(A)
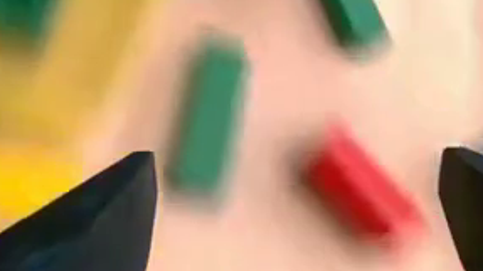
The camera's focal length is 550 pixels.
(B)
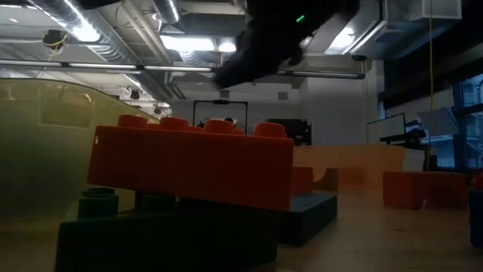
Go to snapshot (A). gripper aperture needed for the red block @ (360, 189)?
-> 2.8 centimeters
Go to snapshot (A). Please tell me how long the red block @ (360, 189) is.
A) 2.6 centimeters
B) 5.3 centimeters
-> B)
